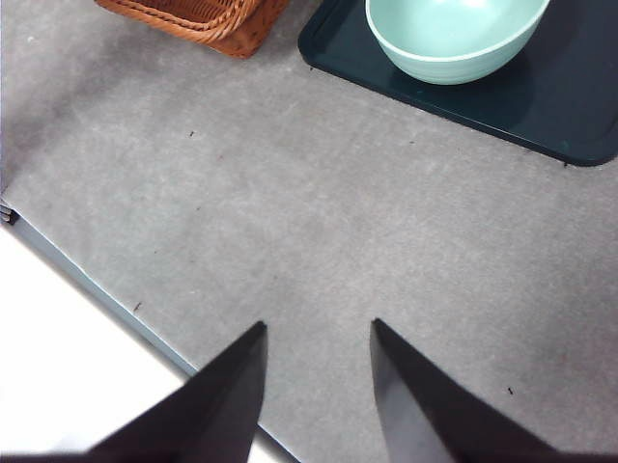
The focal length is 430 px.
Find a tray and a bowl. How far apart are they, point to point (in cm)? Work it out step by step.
Tray: at (571, 107), depth: about 29.6 cm
Bowl: at (454, 35), depth: about 34.3 cm
Difference across the image: about 9.5 cm
Depth difference = 34.3 - 29.6 = 4.7 cm
Total distance = sqrt(difference across the image^2 + depth difference^2) = sqrt(9.5^2 + 4.7^2) = 10.6 cm
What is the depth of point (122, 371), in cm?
33.2
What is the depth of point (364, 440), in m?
0.267
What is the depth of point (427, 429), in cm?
7.6
